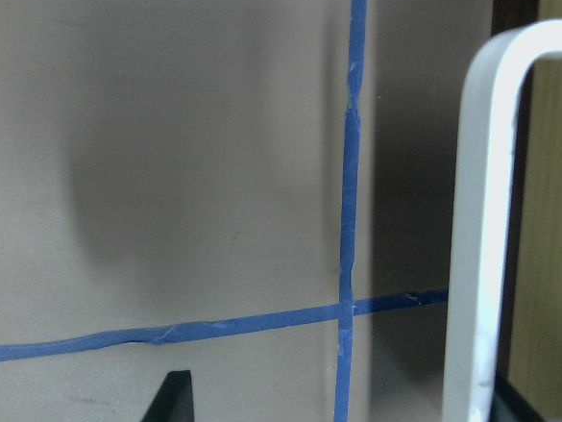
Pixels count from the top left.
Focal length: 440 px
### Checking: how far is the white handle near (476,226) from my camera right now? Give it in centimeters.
I'd estimate 13.6 cm.

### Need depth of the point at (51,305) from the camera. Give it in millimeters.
Its depth is about 226 mm.

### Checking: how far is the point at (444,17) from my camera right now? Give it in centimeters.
I'd estimate 26.8 cm.

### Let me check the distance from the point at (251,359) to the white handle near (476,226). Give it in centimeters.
They're about 17.4 cm apart.

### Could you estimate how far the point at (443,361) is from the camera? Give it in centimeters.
Looks like 31.4 cm.

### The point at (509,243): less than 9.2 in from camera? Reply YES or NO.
YES

